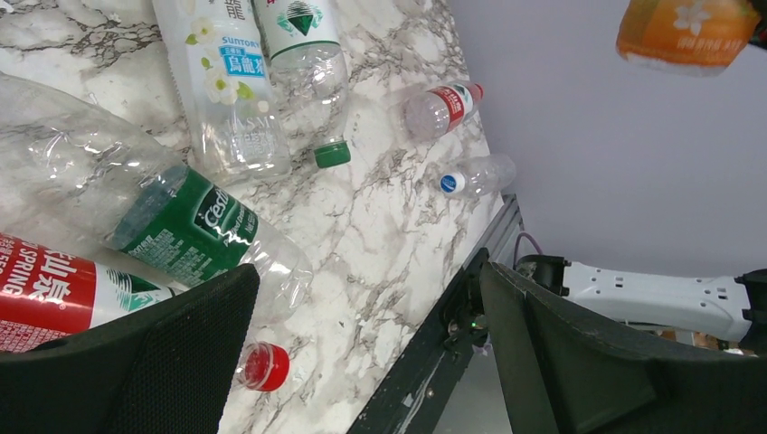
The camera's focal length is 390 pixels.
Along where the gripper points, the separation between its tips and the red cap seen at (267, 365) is 1.5 centimeters.
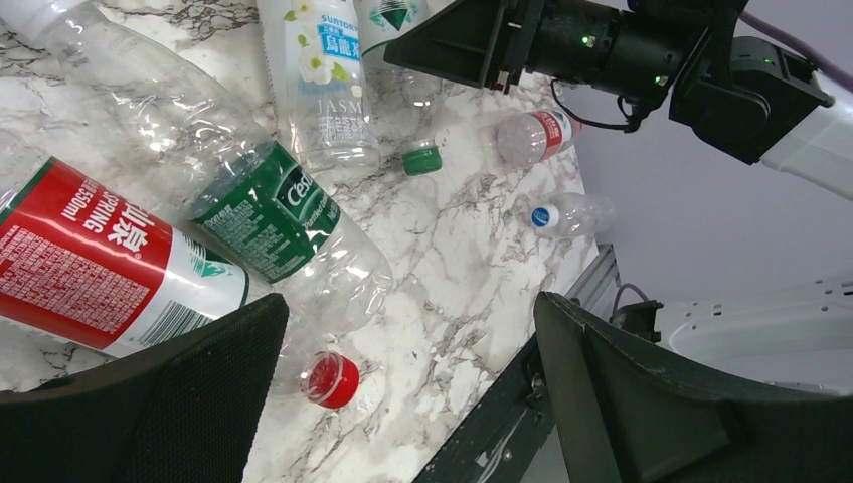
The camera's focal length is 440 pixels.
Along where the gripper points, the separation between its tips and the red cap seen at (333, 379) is 2.6 centimeters.
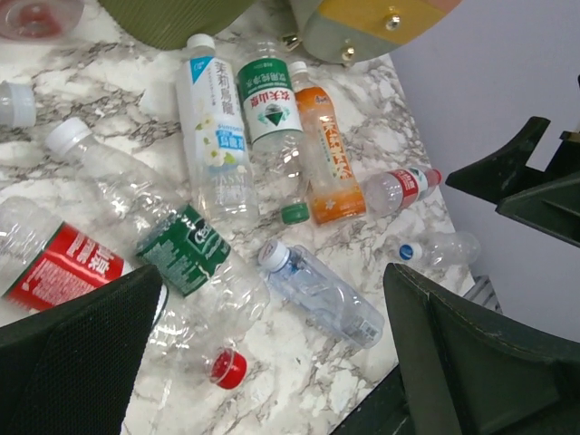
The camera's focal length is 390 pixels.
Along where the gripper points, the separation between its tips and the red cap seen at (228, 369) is 3.6 centimeters.
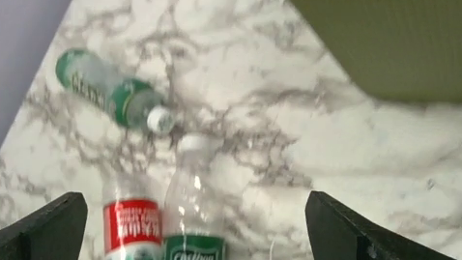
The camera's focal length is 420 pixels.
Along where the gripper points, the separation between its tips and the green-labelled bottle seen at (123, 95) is 29.1 centimeters.
